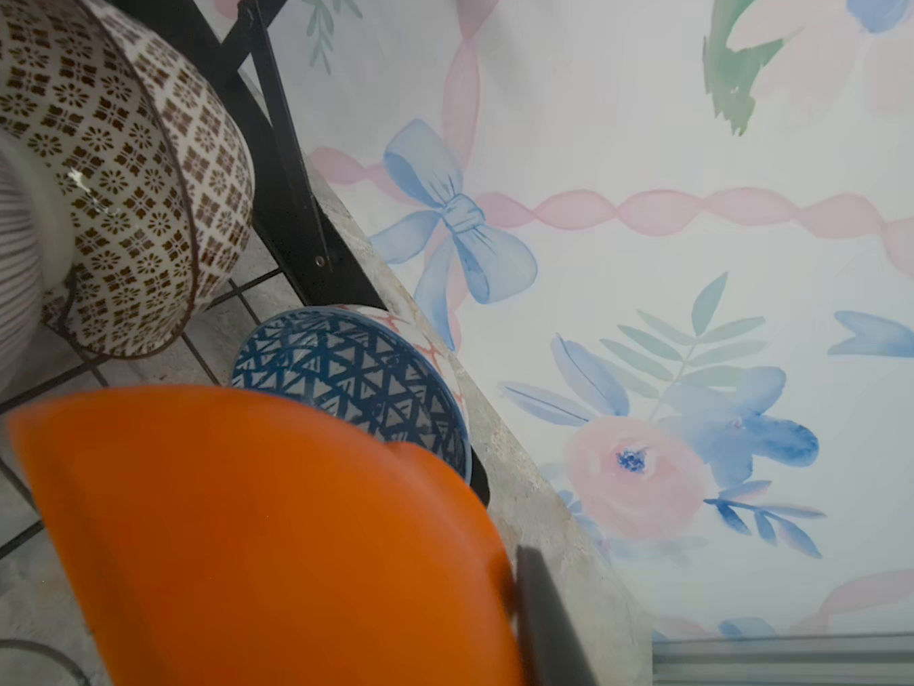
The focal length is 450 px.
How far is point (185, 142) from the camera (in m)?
0.132
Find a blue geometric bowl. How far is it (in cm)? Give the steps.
Position in the image: (347, 344)
Endpoints: (253, 332), (464, 418)
Span in pixels = sqrt((464 - 253)**2 + (418 - 332)**2) = 228 px
Physical span ~ 9.7 cm
Distance = focal length * physical span / span in pixels = 450 * 9.7 / 228 = 19.1 cm
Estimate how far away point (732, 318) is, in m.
0.320
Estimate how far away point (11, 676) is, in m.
0.143
